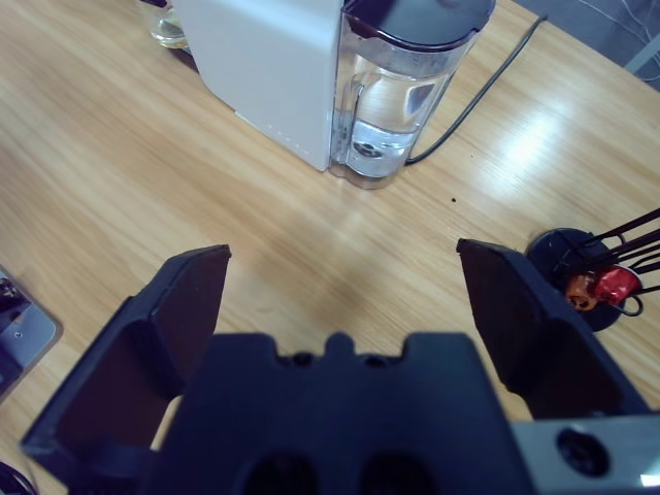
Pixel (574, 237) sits 0.32 m from the camera.
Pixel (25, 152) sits 0.31 m from the camera.
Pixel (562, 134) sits 0.38 m from the camera.
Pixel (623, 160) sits 0.37 m from the camera.
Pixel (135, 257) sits 0.29 m from the camera.
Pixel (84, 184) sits 0.31 m from the camera.
